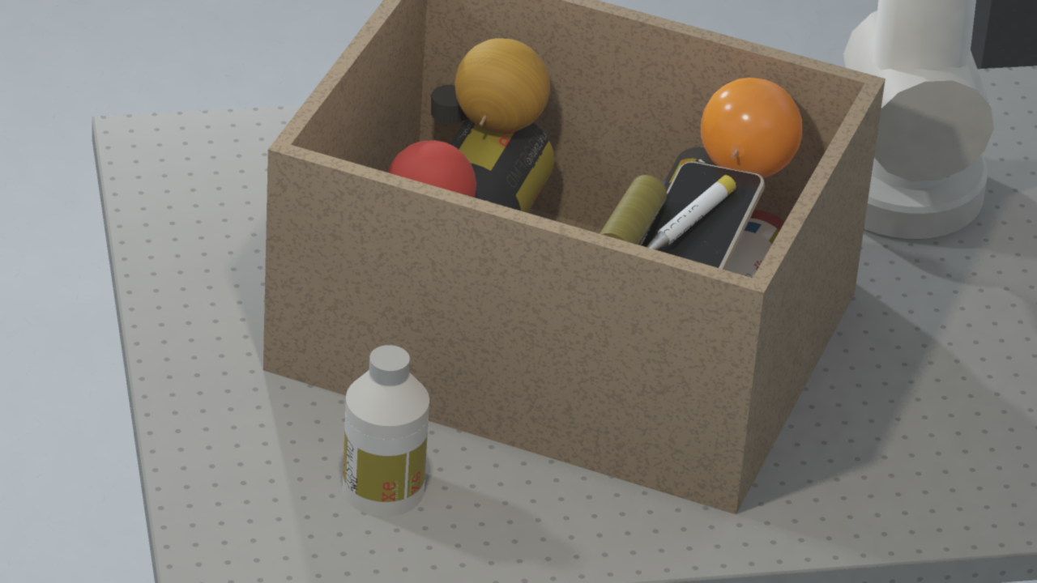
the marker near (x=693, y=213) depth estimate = 3.03 m.
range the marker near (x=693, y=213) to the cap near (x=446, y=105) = 0.26 m.
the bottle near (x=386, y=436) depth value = 2.93 m.
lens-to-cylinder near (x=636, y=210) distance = 3.02 m.
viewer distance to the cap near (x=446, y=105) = 3.17 m.
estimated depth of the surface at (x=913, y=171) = 3.25 m.
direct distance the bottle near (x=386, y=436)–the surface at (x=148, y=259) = 0.37 m.
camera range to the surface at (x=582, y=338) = 2.96 m.
